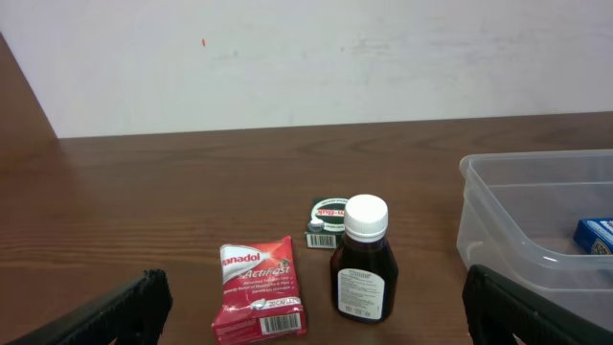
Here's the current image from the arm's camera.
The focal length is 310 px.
Input: In a horizontally flipped copy of this photo, which side would the red Panadol pack be on compared with the white cap at [365, 207], right or left?
Options: left | right
Output: right
Input: If the two vertical halves of the frame changed places, would the part of the container at [533, 192] be found to the right of the centre line?
Options: yes | no
Output: no
Input: Turning the picture 90 degrees clockwise into portrait, which half would hold the container at [533, 192], the bottom or top?
Options: bottom | top
Output: bottom
